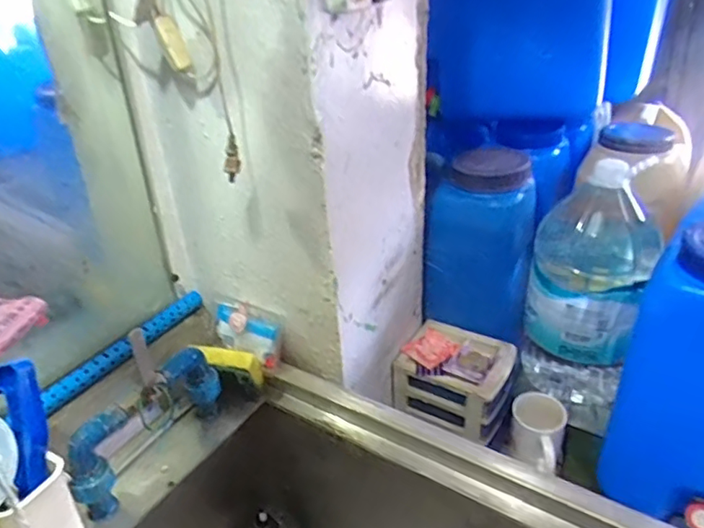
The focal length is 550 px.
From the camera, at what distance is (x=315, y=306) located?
0.715 m

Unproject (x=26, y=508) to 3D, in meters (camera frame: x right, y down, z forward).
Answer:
(-0.305, 0.228, 0.515)

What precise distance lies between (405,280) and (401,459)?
30.6cm

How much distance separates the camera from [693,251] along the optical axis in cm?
62.1

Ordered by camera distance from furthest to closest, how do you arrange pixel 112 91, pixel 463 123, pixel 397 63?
1. pixel 463 123
2. pixel 112 91
3. pixel 397 63

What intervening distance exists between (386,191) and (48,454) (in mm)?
489

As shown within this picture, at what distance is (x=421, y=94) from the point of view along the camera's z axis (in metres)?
0.763

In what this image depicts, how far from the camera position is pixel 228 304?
77.5 cm

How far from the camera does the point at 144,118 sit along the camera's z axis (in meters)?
0.708

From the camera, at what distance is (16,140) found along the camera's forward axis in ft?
6.324

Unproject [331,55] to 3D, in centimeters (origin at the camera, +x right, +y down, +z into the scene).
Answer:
(-2.1, -20.9, 55.3)

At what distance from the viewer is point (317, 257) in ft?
2.181

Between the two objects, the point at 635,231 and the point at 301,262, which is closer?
the point at 301,262

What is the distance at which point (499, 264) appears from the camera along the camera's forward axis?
3.138 ft

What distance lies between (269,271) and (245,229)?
0.064 meters

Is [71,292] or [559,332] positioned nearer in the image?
[71,292]

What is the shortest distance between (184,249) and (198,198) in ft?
0.349

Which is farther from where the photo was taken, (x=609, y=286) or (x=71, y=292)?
(x=609, y=286)

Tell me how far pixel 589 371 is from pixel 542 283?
22.2cm

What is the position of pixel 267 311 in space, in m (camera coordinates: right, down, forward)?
(-0.117, 0.067, 0.766)

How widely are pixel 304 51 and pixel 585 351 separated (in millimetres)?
693

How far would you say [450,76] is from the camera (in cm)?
107.3

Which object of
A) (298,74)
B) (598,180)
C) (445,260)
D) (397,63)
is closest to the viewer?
(298,74)
